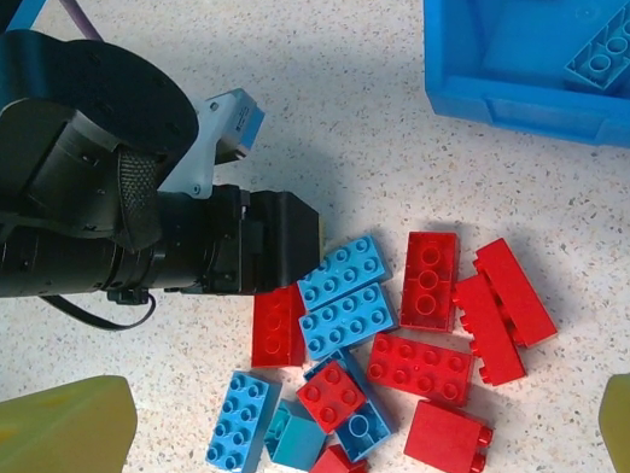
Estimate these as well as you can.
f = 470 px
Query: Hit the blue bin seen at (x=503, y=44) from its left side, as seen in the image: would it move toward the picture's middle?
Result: no
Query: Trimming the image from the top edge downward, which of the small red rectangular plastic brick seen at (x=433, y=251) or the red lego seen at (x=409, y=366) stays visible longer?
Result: the red lego
